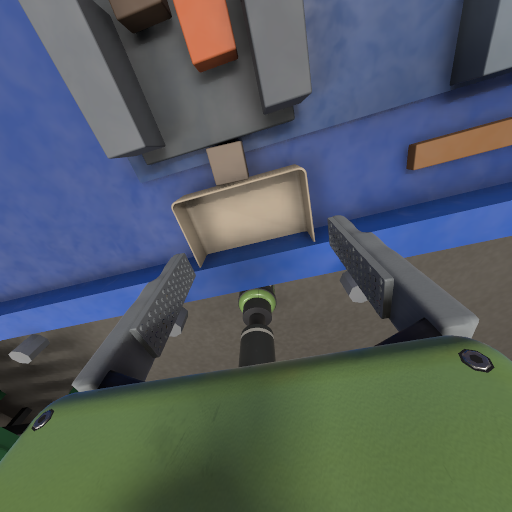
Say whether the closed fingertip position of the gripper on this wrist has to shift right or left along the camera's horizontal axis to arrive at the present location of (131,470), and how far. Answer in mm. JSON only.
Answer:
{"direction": "left", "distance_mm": 22}

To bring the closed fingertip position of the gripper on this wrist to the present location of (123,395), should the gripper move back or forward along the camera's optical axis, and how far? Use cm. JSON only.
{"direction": "back", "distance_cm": 9.8}

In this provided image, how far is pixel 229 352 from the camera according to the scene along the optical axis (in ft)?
6.21

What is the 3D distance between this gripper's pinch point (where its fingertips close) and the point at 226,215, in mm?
215

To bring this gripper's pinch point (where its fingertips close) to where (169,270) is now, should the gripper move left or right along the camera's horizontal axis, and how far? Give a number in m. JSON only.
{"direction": "left", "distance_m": 0.056}

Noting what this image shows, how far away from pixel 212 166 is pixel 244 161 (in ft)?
0.15

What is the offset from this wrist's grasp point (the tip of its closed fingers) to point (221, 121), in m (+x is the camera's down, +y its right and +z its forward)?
(-0.174, -0.046, 0.117)

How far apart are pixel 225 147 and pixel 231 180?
4.3cm

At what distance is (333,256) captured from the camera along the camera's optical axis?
1.047 ft

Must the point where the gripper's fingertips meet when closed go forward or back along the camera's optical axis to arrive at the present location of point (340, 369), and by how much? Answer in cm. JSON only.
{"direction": "back", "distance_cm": 10.6}

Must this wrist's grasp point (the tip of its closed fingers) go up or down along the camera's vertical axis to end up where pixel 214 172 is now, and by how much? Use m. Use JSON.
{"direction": "up", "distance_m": 0.115}

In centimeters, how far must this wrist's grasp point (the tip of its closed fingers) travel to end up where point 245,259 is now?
18.1

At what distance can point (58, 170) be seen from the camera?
0.31 m

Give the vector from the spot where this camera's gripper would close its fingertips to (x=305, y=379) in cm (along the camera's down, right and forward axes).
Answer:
(3.0, 1.0, -10.6)

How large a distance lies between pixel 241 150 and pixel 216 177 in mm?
51

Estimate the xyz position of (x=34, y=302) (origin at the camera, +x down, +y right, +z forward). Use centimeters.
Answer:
(9.4, -44.8, 40.0)

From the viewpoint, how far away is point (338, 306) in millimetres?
1595

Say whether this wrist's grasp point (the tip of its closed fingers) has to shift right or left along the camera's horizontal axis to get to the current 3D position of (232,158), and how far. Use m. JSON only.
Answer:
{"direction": "left", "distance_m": 0.033}

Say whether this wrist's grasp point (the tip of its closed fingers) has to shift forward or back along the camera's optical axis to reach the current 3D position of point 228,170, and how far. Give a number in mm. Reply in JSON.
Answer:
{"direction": "forward", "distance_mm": 138}

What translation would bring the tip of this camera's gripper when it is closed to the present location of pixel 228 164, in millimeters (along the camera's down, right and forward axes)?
(-124, -39, 134)
